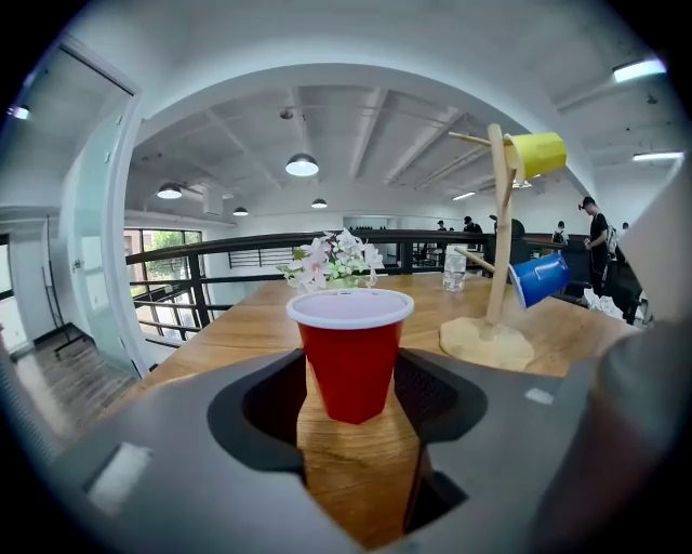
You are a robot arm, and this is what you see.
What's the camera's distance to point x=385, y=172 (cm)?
about 545.4 cm
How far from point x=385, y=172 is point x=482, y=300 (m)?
about 6.407 m
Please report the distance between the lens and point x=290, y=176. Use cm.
about 512.6 cm
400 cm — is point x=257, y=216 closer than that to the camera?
nope
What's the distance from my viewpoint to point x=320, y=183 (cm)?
about 594.6 cm
